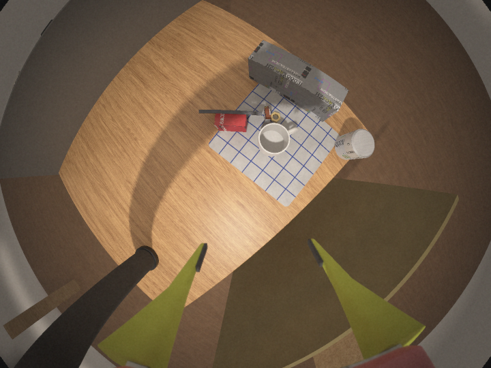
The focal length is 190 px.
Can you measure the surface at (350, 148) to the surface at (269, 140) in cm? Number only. 21.7
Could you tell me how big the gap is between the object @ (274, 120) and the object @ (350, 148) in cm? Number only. 17.5
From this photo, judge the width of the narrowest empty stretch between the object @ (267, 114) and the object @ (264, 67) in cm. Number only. 6.7
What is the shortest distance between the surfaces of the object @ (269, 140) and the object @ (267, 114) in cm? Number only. 2.1
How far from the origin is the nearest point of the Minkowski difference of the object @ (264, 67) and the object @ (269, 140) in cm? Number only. 7.4
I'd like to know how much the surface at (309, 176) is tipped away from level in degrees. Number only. 1
